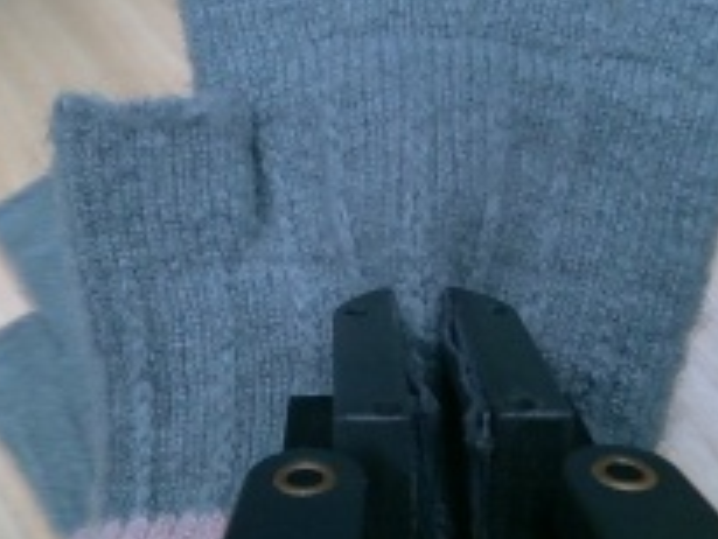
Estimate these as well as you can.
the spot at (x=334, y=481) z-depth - 7cm
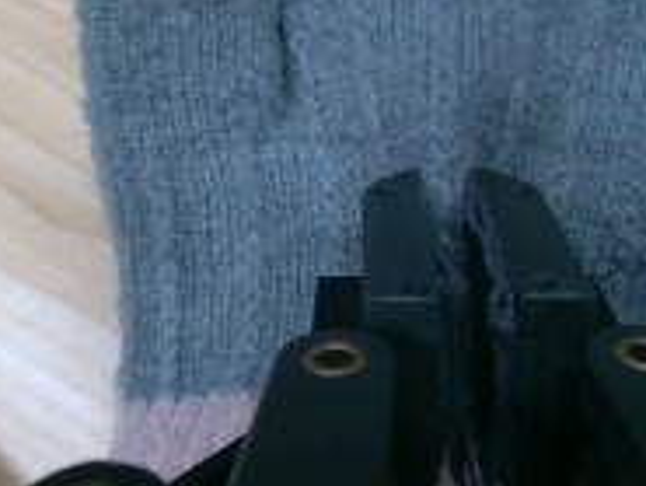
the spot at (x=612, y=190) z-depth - 13cm
